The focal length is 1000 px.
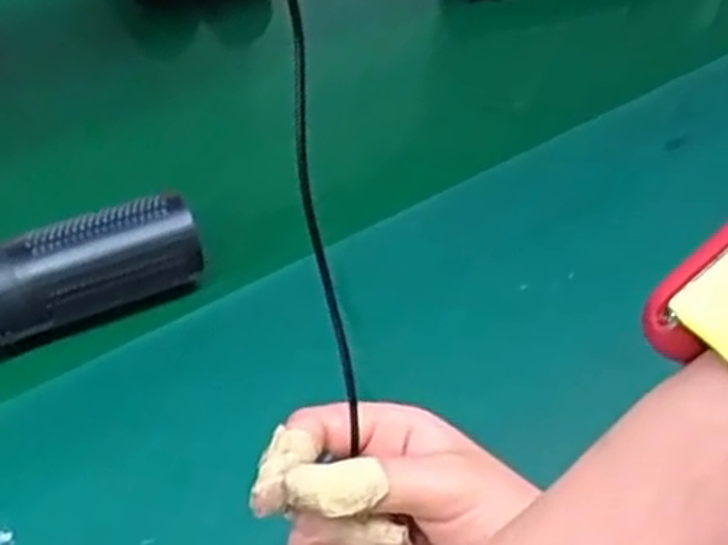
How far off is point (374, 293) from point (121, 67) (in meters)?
0.301

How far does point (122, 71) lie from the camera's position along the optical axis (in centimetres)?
77.3

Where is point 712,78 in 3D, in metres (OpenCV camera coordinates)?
(0.250, -0.139, 0.710)

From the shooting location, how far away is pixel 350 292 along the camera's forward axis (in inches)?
24.30

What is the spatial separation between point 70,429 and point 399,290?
226 millimetres

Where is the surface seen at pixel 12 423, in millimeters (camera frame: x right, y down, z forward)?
(-174, 75, 494)

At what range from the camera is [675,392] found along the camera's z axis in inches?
7.56

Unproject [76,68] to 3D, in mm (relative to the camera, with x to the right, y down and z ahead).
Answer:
(-223, -157, 761)

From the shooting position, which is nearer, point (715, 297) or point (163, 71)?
point (715, 297)

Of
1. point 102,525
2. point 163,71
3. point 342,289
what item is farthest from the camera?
point 163,71

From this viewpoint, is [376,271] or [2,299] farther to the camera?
[376,271]

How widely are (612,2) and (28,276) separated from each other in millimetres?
580

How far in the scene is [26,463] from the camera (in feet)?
1.588

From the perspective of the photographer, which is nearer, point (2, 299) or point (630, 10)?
point (2, 299)

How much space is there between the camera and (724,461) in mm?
176

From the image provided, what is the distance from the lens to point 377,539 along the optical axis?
347 millimetres

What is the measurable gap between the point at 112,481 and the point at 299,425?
16.6 centimetres

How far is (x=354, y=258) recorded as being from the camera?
61.0 centimetres

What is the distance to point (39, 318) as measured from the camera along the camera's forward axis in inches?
20.74

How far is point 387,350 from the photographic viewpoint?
640 millimetres

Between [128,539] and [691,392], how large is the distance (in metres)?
0.347

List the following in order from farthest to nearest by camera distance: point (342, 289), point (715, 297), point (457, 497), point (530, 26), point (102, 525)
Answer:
point (530, 26) → point (342, 289) → point (102, 525) → point (457, 497) → point (715, 297)
